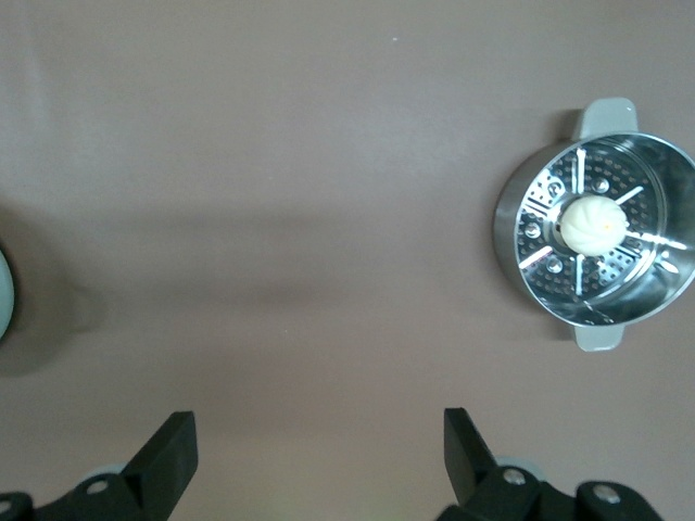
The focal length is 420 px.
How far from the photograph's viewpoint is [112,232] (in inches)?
22.55

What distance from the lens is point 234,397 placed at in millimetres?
625

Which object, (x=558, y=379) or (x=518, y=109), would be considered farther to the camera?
(x=558, y=379)

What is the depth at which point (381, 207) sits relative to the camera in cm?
56.6

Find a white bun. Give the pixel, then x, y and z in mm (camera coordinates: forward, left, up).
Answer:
(593,221), at (528, -308, 51)

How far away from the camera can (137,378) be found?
61.9 cm

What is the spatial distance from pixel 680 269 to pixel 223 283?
60.7 cm

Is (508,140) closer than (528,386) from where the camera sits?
Yes

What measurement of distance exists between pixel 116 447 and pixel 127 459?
2.5 centimetres

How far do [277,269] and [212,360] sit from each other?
6.70 inches

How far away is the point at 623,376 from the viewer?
620 millimetres

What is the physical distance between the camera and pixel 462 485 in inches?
4.99

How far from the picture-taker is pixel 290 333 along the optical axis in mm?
604

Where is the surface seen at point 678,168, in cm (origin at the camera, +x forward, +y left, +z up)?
(51.1, -40.3, 11.5)

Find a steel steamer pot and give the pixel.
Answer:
(521,233)

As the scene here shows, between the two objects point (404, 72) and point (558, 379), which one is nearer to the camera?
point (404, 72)

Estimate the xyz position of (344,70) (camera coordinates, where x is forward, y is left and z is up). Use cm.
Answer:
(52.9, 0.7, 24.3)

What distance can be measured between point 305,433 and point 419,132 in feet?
1.53

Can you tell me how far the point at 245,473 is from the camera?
65.4cm
